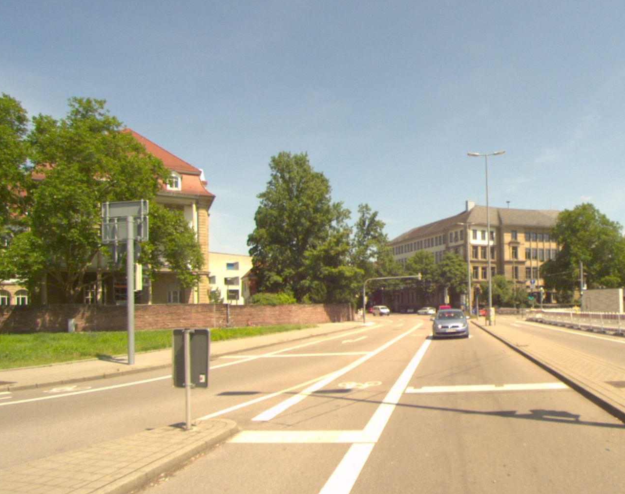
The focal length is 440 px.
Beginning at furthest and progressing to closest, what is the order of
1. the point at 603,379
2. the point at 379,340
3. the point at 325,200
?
the point at 325,200 → the point at 379,340 → the point at 603,379

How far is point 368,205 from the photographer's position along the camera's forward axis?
5910 cm

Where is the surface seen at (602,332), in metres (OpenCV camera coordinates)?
(15.39, 4.38, 20.54)

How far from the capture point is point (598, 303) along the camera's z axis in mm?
33529

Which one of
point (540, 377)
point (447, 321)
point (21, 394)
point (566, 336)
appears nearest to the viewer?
point (540, 377)

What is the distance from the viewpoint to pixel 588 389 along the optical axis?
6.44 m

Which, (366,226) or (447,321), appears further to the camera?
(366,226)

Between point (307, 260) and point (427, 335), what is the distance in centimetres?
3353

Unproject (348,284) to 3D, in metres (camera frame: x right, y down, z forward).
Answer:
(4.98, 4.58, 55.19)

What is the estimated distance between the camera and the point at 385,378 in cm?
1026

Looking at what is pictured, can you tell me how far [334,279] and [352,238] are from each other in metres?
6.52

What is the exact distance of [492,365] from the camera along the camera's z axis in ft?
35.5

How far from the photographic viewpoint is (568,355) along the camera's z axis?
1049 cm

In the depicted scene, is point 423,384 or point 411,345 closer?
point 423,384

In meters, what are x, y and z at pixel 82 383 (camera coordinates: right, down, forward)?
(-5.68, 3.59, 12.72)

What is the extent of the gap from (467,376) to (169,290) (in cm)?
5066

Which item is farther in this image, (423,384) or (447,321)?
(447,321)

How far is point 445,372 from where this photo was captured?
10292 millimetres

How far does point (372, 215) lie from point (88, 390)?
50425 millimetres

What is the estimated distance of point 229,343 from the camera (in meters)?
23.6

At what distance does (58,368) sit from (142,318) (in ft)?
92.0

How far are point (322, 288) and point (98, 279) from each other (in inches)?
856

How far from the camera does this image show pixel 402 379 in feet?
32.6
